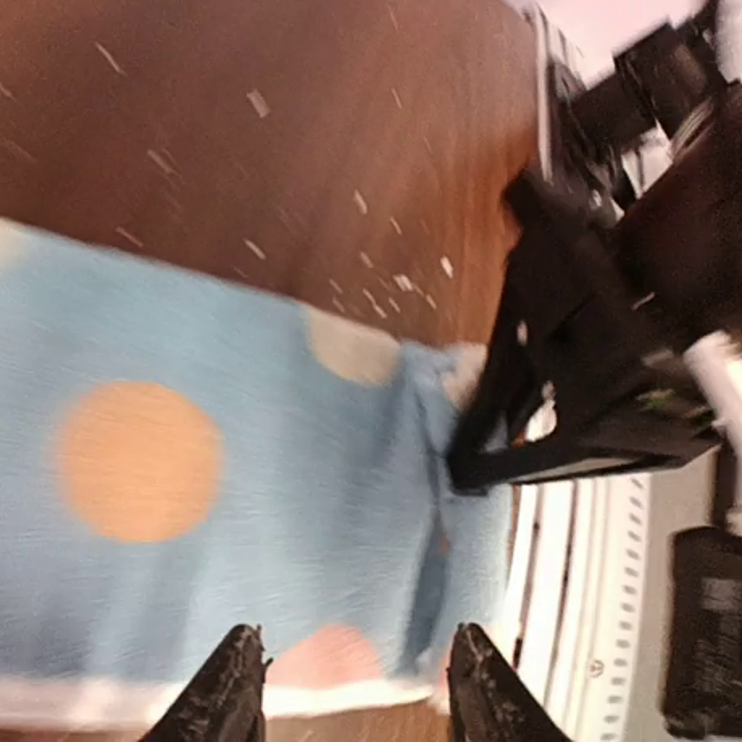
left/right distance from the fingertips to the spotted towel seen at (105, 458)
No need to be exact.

left: 7 centimeters

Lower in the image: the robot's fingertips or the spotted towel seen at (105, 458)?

the robot's fingertips

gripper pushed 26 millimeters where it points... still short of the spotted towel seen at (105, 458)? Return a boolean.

true

